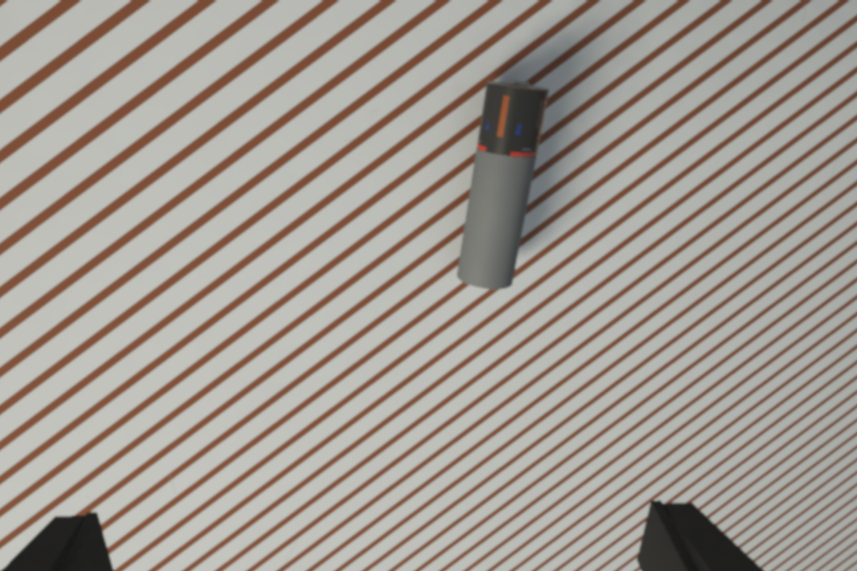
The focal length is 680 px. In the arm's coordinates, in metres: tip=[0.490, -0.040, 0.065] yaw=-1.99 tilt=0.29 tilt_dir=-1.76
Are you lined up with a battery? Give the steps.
Battery: pixel (501, 182)
Going straight down, the gripper lands at: (273, 294)
Offset right in the picture ~ 0.078 m
Offset up in the picture ~ 0.039 m
Picture right, in the arm's axes = (cos(yaw), sin(yaw)) = (cos(-1.99), sin(-1.99)) = (-0.407, -0.913)
Picture up, in the arm's axes = (-sin(yaw), cos(yaw)) = (0.913, -0.407)
Move = offset right * picture right + offset up * picture up = 0.078 * (-0.407, -0.913) + 0.039 * (0.913, -0.407) = (0.004, -0.087) m
Goal = tip + move = (0.490, -0.040) + (0.004, -0.087) = (0.494, -0.127) m
Distance to move = sqrt(0.004**2 + (-0.087)**2) = 0.087 m
Lined up (within 0.02 m)? 0.087 >= 0.02, so no
